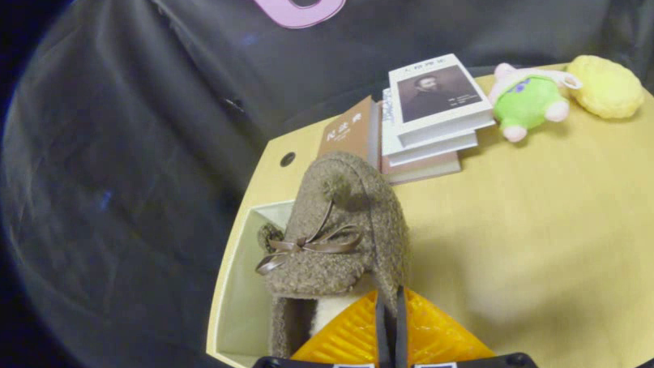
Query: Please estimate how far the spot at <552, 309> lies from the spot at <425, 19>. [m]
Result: 0.83m
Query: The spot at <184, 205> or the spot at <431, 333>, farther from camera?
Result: the spot at <184, 205>
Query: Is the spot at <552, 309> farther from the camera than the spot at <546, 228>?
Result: no
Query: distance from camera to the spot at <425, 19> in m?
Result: 0.58m
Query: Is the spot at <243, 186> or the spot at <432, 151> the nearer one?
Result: the spot at <432, 151>
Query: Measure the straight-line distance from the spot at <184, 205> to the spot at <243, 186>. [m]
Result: 0.27m
